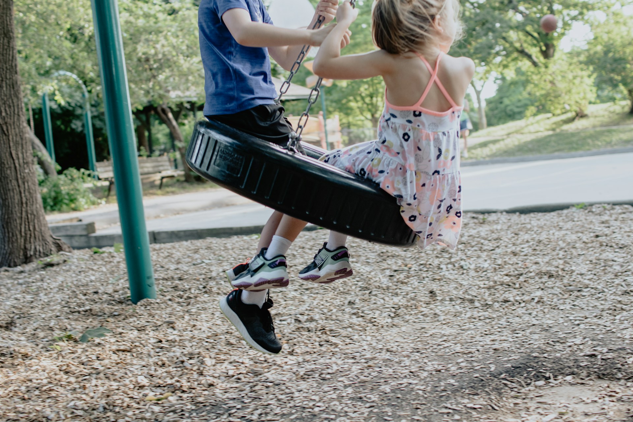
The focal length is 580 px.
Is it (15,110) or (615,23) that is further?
(615,23)

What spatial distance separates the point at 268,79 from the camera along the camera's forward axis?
7.93ft

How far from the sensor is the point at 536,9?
69.5 ft

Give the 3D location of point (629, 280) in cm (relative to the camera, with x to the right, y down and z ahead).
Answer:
(218, 48, 403)

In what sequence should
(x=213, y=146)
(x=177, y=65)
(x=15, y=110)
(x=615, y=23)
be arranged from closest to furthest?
(x=213, y=146) < (x=15, y=110) < (x=177, y=65) < (x=615, y=23)

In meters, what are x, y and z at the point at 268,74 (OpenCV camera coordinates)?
(-0.20, -0.57, 2.42)

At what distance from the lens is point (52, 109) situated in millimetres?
19844

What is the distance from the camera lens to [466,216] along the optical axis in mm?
6582

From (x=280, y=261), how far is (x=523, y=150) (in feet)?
51.8

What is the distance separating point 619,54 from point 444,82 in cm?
1819

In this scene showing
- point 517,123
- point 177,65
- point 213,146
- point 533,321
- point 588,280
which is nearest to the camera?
point 213,146

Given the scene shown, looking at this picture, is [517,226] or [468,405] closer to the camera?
[468,405]

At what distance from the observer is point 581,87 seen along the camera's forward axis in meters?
18.9

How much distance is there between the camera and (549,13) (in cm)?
2111

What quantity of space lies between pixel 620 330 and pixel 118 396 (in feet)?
8.63

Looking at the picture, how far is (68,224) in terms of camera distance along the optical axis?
6.98 meters

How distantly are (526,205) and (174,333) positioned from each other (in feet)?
15.2

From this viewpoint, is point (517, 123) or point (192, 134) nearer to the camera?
point (192, 134)

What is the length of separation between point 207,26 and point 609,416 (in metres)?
2.20

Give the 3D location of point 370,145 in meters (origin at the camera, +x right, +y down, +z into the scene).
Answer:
(0.22, -0.27, 2.37)

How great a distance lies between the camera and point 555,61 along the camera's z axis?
19.4 metres

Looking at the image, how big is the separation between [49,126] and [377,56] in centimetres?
1484

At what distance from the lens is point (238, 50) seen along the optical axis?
230 centimetres
